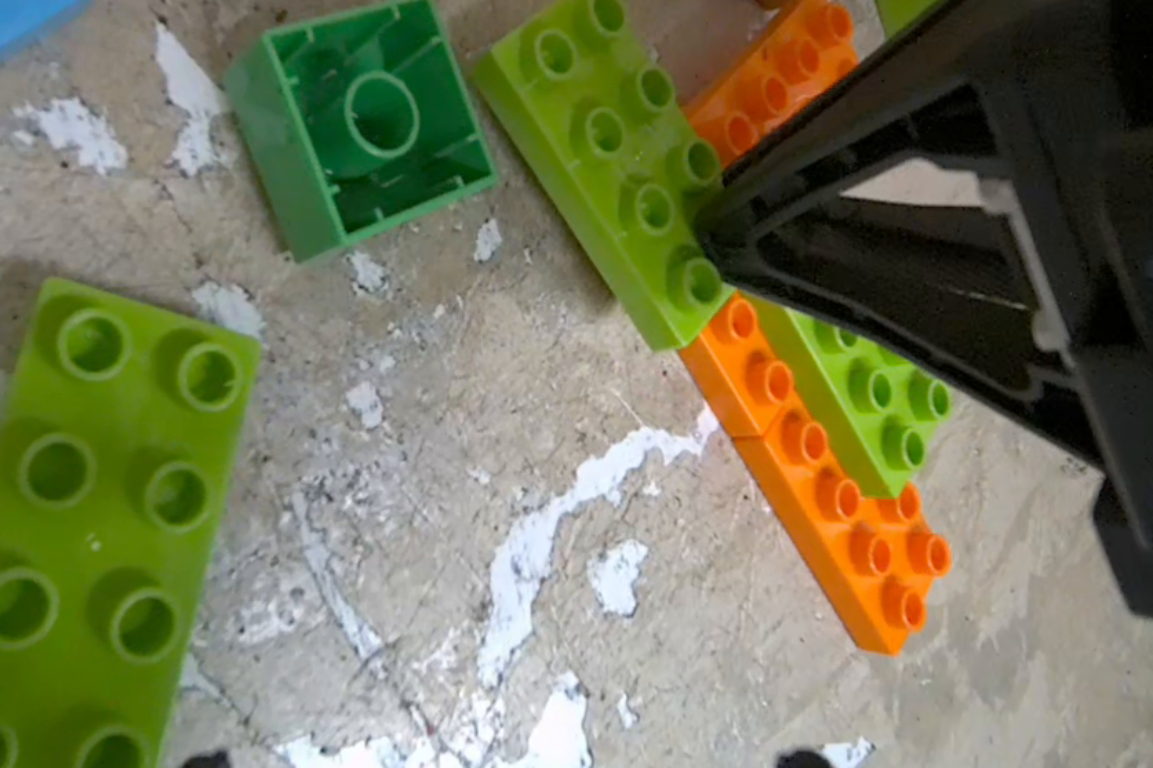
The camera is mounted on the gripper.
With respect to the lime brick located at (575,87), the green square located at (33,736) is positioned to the left in the frame.
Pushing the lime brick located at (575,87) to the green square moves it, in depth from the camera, closer
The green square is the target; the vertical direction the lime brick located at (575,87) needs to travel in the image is down.
